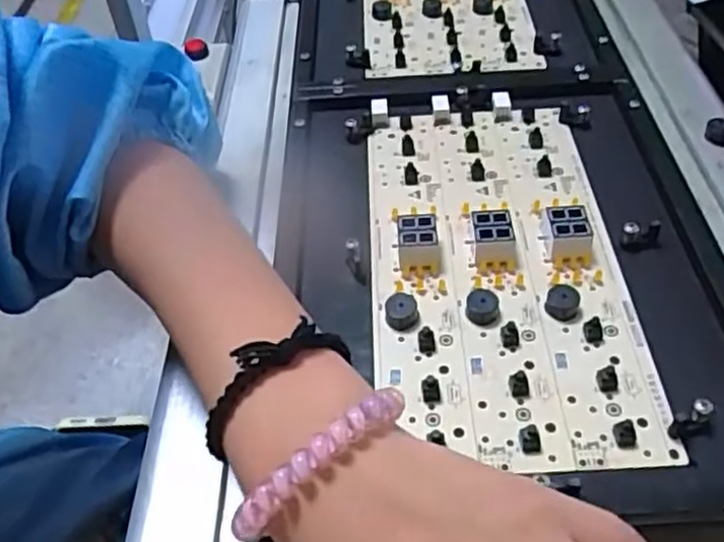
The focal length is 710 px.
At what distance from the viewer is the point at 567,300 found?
35.2 cm

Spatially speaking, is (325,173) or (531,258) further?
(325,173)

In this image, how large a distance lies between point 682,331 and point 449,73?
0.824ft

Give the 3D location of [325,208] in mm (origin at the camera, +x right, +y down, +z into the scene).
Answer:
(-23, -39, 444)

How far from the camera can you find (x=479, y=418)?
12.68 inches

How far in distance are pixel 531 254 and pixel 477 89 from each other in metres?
0.149

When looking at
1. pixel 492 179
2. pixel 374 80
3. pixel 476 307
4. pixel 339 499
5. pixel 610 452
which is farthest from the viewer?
pixel 374 80

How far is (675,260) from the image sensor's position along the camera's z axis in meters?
0.371

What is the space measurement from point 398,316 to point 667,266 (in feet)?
0.480

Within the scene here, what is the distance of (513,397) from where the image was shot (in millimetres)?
325

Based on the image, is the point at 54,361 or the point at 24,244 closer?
the point at 24,244

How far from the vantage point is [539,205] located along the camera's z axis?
1.336 ft

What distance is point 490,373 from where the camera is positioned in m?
0.336

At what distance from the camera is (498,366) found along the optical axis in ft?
1.109

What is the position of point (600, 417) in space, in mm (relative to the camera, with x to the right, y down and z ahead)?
(107, 65, 316)

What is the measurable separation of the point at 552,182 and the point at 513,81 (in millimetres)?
102

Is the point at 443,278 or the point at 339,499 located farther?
the point at 443,278

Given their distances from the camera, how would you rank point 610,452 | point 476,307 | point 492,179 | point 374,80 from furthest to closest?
point 374,80 > point 492,179 > point 476,307 > point 610,452

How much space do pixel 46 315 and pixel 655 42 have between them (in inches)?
45.89

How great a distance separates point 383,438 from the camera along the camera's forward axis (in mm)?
230

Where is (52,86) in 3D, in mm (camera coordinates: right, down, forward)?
(-125, -75, 290)

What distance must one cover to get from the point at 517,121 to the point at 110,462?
0.361 meters

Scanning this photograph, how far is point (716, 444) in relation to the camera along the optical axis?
0.302 metres
